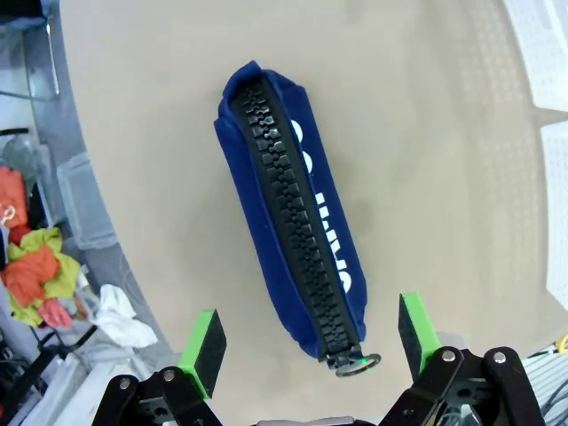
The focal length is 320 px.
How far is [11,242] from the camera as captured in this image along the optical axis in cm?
102.3

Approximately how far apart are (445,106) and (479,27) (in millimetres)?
94

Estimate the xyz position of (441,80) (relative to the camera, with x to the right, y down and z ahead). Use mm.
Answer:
(136, -120, 241)

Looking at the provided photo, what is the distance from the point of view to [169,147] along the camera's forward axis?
262mm

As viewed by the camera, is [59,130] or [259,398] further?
[59,130]

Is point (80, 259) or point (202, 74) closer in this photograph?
point (202, 74)

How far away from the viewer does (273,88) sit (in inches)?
7.09

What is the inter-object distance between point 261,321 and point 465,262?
0.21m

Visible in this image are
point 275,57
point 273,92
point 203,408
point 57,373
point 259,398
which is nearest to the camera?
point 203,408

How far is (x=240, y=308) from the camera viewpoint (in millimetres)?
301

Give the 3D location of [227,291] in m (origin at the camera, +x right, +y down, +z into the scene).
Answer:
(-0.055, 0.069, 0.296)

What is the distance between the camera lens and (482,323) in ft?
1.00

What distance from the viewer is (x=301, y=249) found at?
18.0cm

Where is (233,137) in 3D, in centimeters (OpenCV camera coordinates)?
(-3.9, -6.0, 23.3)

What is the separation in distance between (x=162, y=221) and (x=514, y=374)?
0.916 feet

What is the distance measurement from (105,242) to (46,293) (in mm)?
356

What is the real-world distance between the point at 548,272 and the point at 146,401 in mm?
403

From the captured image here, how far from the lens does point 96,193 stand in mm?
1157

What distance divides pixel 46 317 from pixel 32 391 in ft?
3.45

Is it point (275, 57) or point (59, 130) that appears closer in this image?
point (275, 57)

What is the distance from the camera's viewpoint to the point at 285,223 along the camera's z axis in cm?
17.8

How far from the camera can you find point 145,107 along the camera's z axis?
252mm

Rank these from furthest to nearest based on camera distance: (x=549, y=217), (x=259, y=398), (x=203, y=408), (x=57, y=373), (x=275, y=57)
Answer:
(x=57, y=373) > (x=259, y=398) > (x=549, y=217) > (x=275, y=57) > (x=203, y=408)
